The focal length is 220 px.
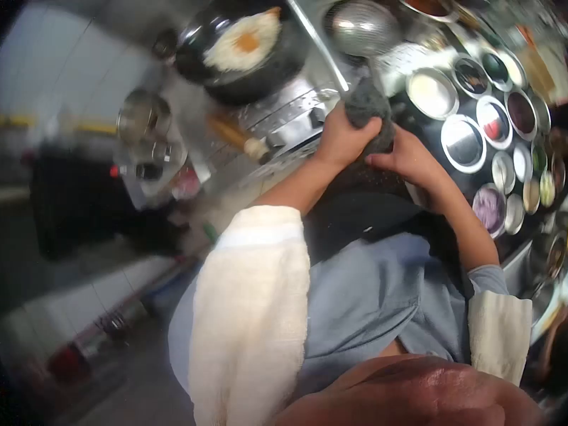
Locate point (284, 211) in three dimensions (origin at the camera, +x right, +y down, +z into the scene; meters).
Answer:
(0.001, -0.002, 0.230)

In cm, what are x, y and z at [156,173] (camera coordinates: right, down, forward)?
(-58.2, -16.9, 85.9)

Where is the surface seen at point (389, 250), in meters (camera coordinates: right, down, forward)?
(0.123, 0.045, 0.232)

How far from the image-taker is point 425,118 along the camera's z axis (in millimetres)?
733

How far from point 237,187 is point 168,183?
0.34 metres

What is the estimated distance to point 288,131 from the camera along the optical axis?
24.60 inches

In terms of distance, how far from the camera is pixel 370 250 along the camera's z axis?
233 mm

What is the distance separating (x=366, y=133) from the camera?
292mm

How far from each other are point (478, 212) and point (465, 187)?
16.1 cm

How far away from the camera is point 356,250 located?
0.23m

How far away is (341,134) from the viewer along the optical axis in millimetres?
296

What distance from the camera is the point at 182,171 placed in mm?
849

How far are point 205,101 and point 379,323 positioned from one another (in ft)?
2.89

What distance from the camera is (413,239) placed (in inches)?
9.66

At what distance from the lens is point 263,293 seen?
17.8cm
